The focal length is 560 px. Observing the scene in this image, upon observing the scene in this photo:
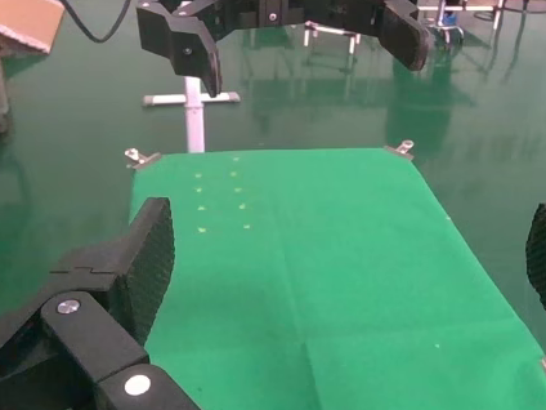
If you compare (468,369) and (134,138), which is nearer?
(468,369)

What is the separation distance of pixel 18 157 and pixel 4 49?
1279 millimetres

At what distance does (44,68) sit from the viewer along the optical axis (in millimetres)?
3176

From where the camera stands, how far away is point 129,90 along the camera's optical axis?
9.544 feet

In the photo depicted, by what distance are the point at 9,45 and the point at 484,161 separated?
106.45 inches

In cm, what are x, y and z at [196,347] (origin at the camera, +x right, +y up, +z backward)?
(-10.3, -19.6, -79.3)

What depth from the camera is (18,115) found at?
2.701 m

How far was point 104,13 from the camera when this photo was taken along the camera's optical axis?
12.372 feet

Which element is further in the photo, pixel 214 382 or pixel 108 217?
pixel 108 217

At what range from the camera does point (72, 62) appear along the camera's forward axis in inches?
127.74

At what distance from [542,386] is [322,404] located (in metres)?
0.289

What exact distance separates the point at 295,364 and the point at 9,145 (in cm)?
211.2

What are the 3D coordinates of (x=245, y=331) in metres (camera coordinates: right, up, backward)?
(-0.037, -0.180, -0.810)

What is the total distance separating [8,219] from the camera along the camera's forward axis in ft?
6.700

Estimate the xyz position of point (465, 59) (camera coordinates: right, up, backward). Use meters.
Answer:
(1.240, 0.931, -3.487)

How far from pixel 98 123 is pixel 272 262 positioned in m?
1.931

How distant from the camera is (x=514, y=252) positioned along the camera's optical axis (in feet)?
6.541

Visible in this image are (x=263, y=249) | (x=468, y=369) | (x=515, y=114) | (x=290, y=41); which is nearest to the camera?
(x=468, y=369)

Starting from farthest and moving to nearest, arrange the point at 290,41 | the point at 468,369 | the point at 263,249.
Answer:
the point at 290,41, the point at 263,249, the point at 468,369

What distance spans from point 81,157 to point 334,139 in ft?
3.693

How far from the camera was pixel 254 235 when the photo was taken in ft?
3.272

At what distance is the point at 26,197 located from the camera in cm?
214.9
